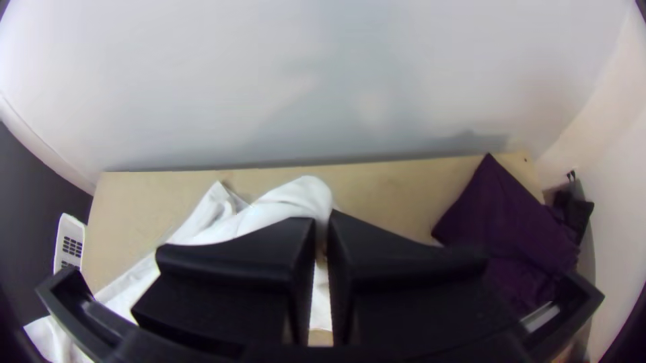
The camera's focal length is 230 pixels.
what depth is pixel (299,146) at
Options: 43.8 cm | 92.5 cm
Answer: 43.8 cm
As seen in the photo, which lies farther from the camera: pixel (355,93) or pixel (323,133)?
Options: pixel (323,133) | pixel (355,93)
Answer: pixel (323,133)
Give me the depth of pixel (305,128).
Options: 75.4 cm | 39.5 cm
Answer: 39.5 cm
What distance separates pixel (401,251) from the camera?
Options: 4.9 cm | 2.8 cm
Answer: 4.9 cm
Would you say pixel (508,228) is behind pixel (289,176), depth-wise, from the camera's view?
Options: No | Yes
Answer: No
